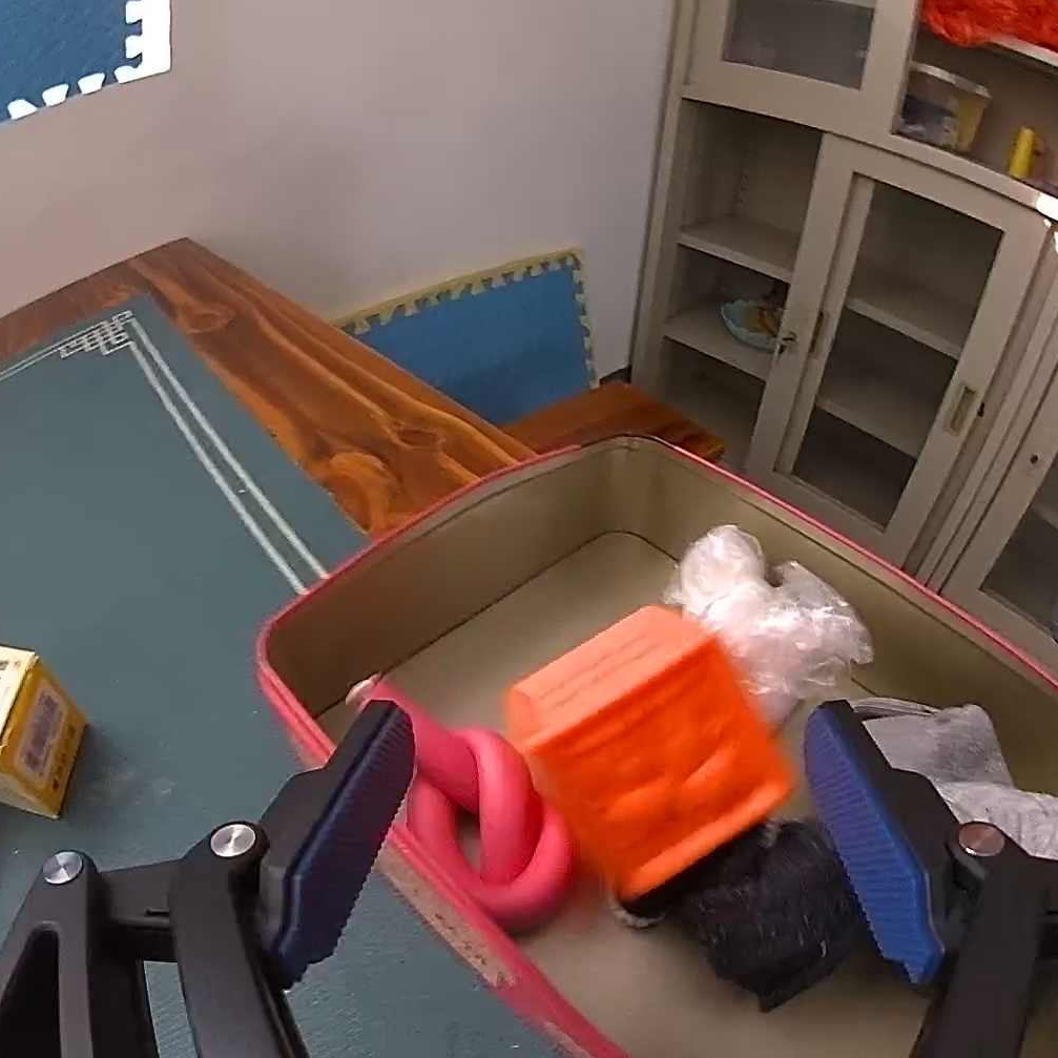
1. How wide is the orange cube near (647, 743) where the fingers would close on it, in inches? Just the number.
2.0
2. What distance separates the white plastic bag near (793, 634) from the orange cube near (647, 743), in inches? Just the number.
2.9
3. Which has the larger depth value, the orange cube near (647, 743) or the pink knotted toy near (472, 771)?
pink knotted toy
